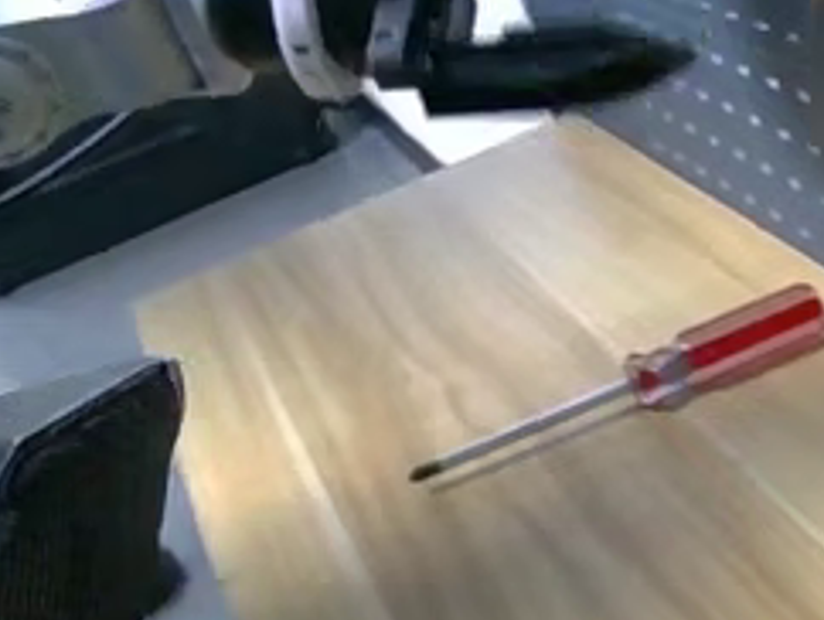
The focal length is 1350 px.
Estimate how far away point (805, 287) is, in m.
0.57
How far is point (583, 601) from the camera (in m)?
0.46
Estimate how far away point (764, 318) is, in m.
0.56
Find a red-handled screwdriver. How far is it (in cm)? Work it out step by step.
Position in the image: (784, 325)
Endpoints: (409, 477), (822, 307)
Span in pixels = √((822 − 409)² + (477 − 307)²) = 447 px
Physical span ≈ 18.3 cm
Distance = focal length × physical span / span in pixels = 1350 × 18.3 / 447 = 55.3 cm
